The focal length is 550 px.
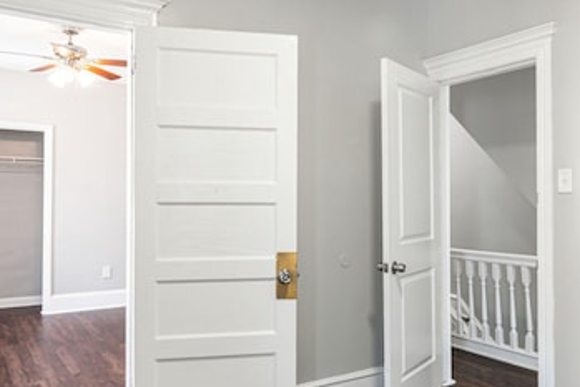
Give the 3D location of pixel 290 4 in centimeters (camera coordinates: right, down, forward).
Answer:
(1, -109, 315)

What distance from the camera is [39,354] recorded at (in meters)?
4.62

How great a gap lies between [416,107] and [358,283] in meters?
1.14

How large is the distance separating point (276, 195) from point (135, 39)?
1004 millimetres

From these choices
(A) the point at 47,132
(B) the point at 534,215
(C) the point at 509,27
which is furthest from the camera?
(A) the point at 47,132

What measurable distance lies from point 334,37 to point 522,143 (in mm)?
2159

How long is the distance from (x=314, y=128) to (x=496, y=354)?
2.40 metres

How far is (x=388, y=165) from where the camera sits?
300cm

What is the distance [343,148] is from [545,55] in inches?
49.4

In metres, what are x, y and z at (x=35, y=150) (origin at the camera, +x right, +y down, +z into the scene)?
(-2.97, -0.51, 6.68)

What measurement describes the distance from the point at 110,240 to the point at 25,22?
2.88 m

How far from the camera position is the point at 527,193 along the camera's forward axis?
4.56 m

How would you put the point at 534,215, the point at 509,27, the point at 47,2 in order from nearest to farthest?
1. the point at 47,2
2. the point at 509,27
3. the point at 534,215

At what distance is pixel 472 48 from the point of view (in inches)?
131

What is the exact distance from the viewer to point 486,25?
10.7 feet

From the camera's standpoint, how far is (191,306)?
2.69 m

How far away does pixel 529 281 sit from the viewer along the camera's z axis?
153 inches

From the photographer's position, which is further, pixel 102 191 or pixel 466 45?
pixel 102 191

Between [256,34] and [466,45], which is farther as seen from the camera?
[466,45]

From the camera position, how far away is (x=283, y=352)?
2786mm

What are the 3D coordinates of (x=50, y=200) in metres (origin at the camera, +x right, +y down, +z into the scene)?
(-2.66, 0.07, 6.35)

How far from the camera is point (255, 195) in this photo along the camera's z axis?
2.75 metres

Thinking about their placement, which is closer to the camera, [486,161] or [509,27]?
[509,27]
